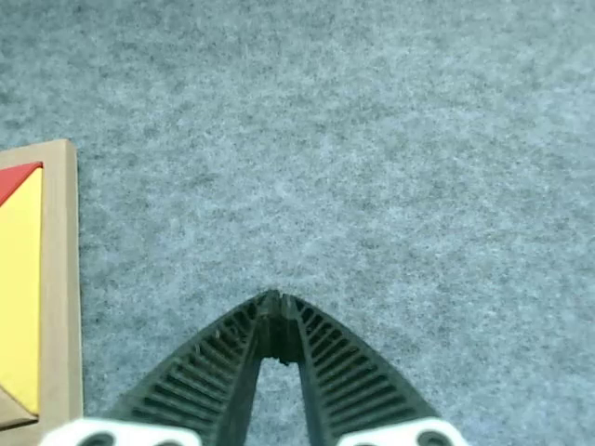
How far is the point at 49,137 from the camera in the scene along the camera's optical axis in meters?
0.188

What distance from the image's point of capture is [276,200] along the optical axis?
17.0 centimetres

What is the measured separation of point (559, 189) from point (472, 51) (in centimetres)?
7.5

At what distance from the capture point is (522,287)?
0.153 m

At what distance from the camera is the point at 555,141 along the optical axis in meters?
0.173

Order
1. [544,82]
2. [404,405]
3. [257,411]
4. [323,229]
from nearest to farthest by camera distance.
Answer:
[404,405] < [257,411] < [323,229] < [544,82]

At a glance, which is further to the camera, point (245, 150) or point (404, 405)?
point (245, 150)

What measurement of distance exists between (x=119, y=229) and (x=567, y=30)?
21.9cm

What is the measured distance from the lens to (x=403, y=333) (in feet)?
0.490

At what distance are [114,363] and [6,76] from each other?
0.500 feet

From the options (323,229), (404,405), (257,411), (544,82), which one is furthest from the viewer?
(544,82)

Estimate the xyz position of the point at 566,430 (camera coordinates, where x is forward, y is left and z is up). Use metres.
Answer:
(0.136, -0.084, -0.067)

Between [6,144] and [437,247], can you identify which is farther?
[6,144]

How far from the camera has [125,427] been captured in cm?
7.5

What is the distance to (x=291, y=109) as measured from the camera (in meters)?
0.186

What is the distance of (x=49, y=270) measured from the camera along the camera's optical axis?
0.512 feet

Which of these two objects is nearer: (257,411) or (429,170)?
(257,411)

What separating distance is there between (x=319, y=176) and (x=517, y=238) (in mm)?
80

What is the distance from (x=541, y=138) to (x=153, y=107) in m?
0.168

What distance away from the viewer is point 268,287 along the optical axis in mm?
156

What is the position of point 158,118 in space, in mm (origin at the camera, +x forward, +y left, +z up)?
(188, 67, 47)

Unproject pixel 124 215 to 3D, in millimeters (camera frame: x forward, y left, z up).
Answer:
(172, 75, 3)
